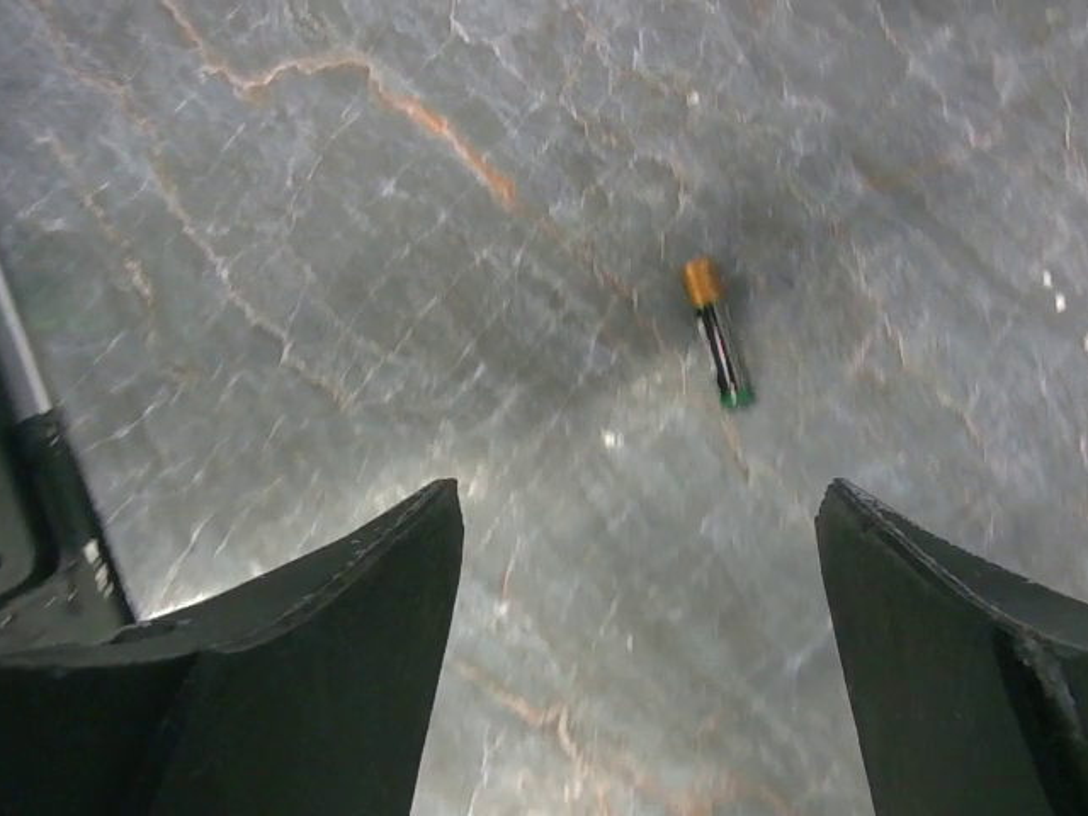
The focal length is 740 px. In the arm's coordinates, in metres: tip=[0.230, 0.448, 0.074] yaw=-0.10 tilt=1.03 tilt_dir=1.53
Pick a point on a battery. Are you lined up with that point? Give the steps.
Battery: pixel (702, 284)
Going straight down, the gripper lands at: (663, 498)
Gap right in the picture ≈ 0.012 m
Gap up in the picture ≈ 0.061 m
Picture right, in the arm's axes = (cos(yaw), sin(yaw)) = (cos(-0.10), sin(-0.10)) = (0.995, -0.100)
Picture up, in the arm's axes = (-sin(yaw), cos(yaw)) = (0.100, 0.995)
Move = gap right * picture right + gap up * picture up = 0.012 * (0.995, -0.100) + 0.061 * (0.100, 0.995) = (0.018, 0.059) m
New position = tip + move = (0.230, 0.448) + (0.018, 0.059) = (0.248, 0.507) m
Length of the move = sqrt(0.018^2 + 0.059^2) = 0.062 m
Lined up (within 0.02 m)? 0.062 >= 0.02, so no
